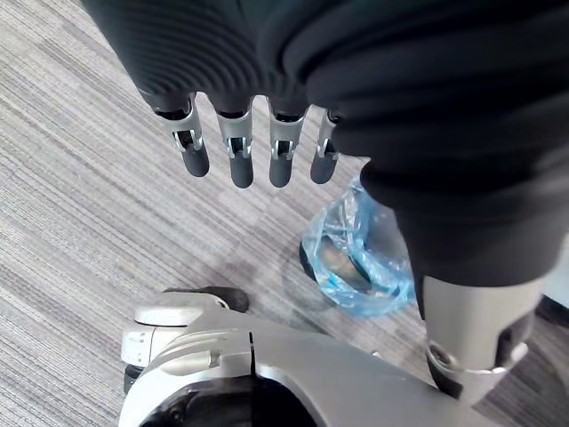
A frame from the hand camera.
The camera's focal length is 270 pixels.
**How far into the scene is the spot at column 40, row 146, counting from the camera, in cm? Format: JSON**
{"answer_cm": 54.7}

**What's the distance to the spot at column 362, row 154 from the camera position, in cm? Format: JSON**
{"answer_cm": 6.3}

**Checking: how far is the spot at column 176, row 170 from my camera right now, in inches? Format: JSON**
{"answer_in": 24.0}

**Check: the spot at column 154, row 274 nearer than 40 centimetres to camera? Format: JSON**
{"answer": false}

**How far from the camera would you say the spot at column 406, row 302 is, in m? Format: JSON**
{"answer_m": 0.379}

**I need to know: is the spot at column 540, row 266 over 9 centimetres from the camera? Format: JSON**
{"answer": false}

